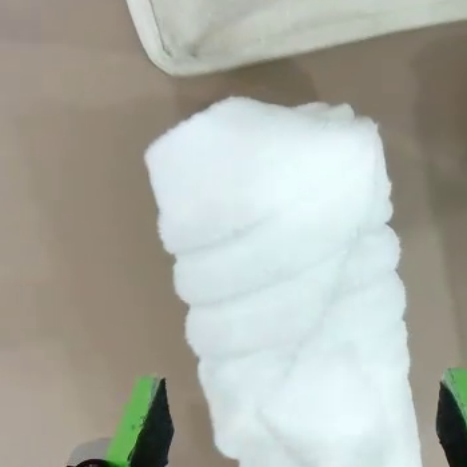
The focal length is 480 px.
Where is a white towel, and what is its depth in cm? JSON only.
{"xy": [272, 195], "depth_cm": 13.7}
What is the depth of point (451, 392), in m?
0.121
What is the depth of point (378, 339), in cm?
16.1
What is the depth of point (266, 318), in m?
0.149
